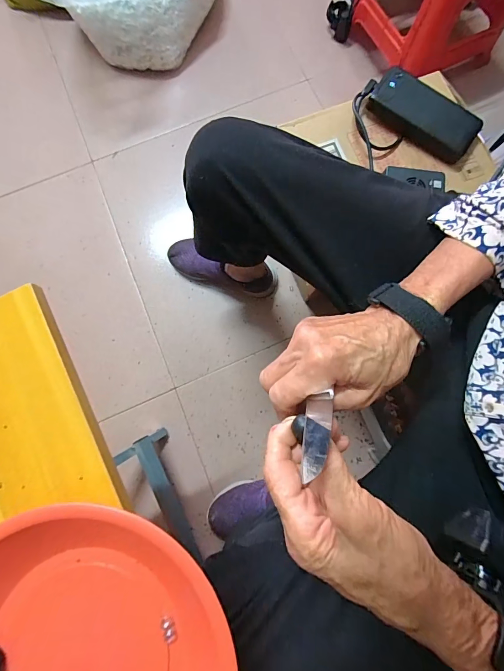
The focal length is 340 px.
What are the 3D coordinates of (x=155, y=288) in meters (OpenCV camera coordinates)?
(-0.220, -0.114, 0.773)

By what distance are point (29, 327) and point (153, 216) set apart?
0.590m

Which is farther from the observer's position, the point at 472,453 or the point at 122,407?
the point at 122,407

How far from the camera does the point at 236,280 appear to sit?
68.4 centimetres

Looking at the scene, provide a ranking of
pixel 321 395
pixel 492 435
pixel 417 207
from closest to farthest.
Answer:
pixel 321 395, pixel 492 435, pixel 417 207

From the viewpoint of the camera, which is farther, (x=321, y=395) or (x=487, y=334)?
(x=487, y=334)

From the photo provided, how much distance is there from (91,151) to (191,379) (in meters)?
0.624

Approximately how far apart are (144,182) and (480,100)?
837mm

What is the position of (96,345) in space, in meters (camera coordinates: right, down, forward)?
(-0.346, 0.015, 0.770)

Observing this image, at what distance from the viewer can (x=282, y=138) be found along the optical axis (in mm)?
297

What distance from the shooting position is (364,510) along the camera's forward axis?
8.20 inches

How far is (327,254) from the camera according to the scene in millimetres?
324

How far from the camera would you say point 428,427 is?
14.01 inches

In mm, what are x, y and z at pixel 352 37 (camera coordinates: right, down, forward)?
(248, -742, 743)

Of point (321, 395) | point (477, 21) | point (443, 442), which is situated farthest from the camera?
point (477, 21)

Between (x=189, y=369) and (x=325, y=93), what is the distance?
0.753m

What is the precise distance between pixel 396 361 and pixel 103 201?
30.70 inches

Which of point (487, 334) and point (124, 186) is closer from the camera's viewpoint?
point (487, 334)

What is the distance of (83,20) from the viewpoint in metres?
0.701

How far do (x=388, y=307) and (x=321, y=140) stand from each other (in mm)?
328

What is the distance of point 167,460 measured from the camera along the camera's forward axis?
751 mm

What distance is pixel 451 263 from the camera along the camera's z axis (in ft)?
0.887

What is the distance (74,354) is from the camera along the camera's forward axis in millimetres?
769
